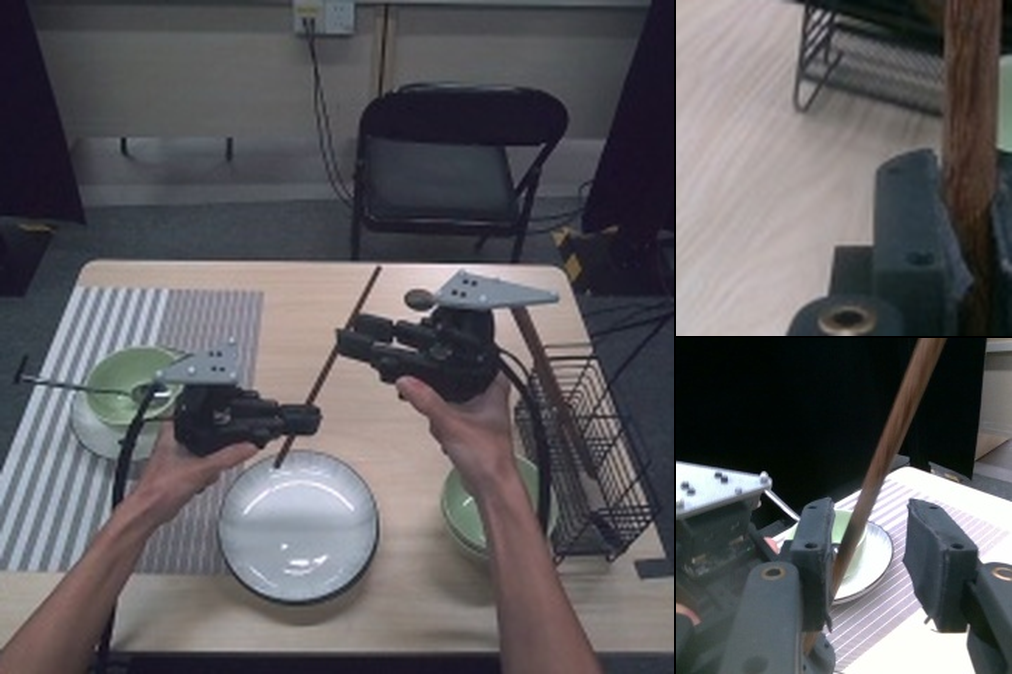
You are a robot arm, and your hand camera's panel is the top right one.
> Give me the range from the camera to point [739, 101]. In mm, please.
430mm.
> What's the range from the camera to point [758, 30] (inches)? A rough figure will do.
20in.
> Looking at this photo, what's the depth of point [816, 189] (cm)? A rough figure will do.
37cm.
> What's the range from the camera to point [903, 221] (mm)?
89mm.
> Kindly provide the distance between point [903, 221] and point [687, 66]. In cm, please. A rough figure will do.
38cm.
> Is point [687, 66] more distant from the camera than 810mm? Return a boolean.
False
